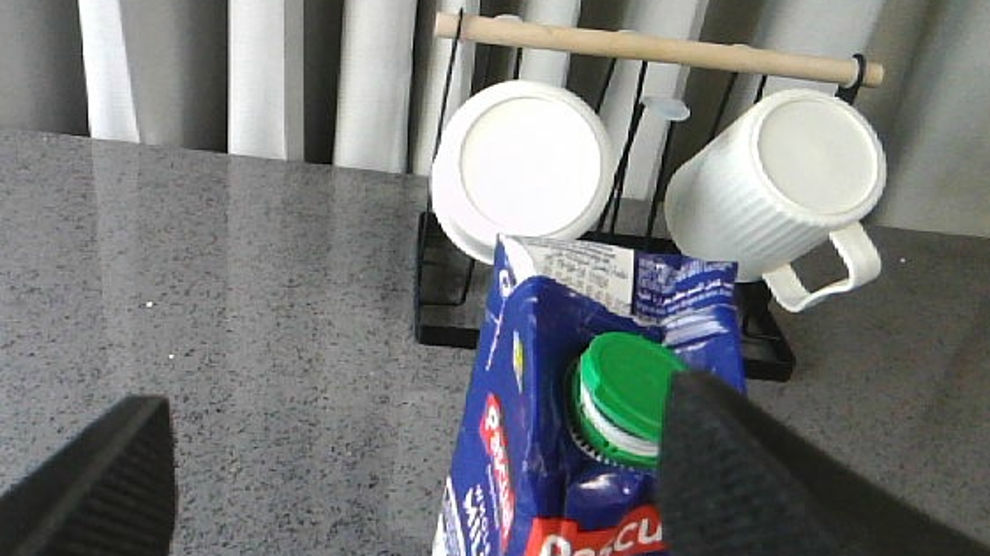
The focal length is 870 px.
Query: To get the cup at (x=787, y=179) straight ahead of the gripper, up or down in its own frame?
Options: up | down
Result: down
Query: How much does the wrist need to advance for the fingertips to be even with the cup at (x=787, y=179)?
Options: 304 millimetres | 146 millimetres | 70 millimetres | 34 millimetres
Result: 304 millimetres
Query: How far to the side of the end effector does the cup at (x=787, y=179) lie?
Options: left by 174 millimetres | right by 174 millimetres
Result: right by 174 millimetres
